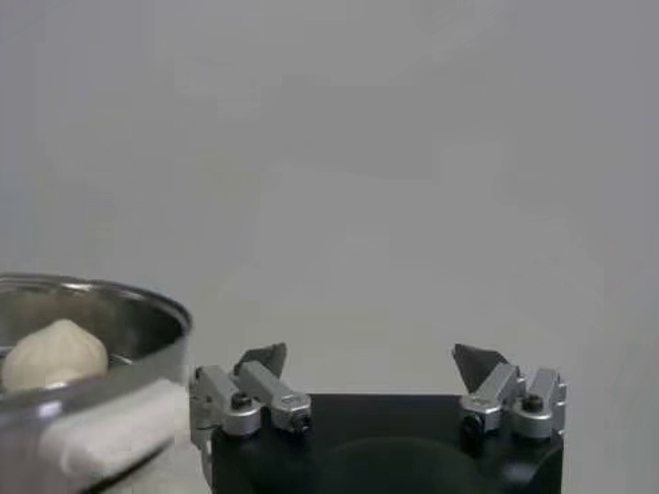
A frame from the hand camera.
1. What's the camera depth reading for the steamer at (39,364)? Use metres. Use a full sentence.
From the viewpoint of this photo, the steamer at (39,364) is 0.362 m away.
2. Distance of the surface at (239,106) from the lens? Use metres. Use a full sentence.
Looking through the camera, the surface at (239,106) is about 0.620 m away.
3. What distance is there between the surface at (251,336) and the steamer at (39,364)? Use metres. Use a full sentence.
The direct distance between the surface at (251,336) and the steamer at (39,364) works out to 0.281 m.
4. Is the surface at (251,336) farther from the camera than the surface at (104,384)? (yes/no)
Yes
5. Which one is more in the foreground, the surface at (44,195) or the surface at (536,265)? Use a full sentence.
Comparing the surface at (44,195) with the surface at (536,265), the nearer to the camera is the surface at (536,265).
